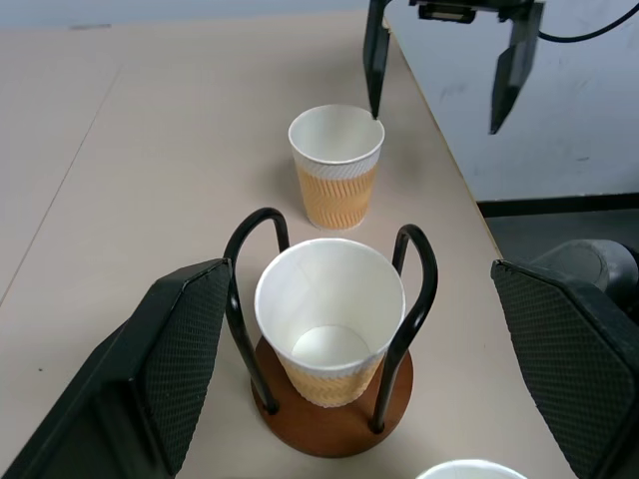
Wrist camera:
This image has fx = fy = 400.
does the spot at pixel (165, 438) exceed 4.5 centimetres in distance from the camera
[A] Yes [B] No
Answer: [A]
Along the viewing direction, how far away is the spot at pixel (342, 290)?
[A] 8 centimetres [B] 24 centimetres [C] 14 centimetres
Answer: [B]
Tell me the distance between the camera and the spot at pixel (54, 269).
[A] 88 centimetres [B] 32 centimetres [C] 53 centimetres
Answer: [B]
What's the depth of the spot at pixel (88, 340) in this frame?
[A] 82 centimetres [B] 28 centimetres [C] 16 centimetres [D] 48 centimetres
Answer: [B]
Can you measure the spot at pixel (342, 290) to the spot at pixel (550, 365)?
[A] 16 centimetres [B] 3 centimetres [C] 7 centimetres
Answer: [A]
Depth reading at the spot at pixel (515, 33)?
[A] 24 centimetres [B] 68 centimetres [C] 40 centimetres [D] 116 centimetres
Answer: [A]
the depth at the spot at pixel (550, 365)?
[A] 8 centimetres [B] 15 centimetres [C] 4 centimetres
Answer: [A]
